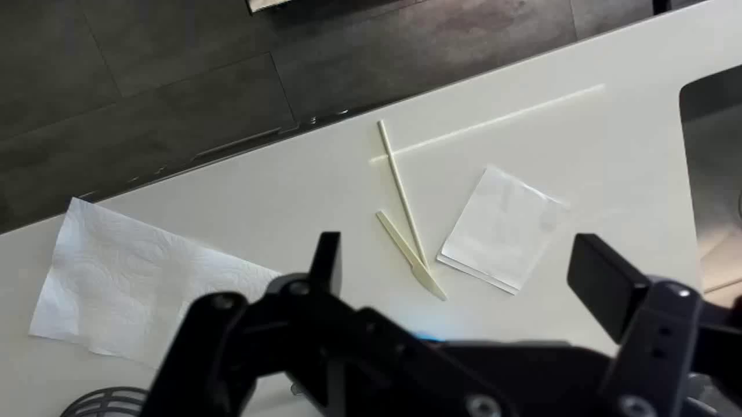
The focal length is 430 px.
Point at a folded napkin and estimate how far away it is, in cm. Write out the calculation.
Pixel: (501, 228)
Endpoints: (477, 278), (528, 185)
Size in pixels = √((528 - 477)² + (278 - 185)²) = 106 px
Physical size ≈ 13.3 cm
Distance = focal length · physical size / size in pixels = 430 · 13.3 / 106 = 54.0 cm
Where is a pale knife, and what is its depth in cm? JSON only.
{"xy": [410, 255], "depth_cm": 53.1}
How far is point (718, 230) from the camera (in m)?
0.584
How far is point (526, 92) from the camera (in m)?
0.497
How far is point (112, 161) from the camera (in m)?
1.310
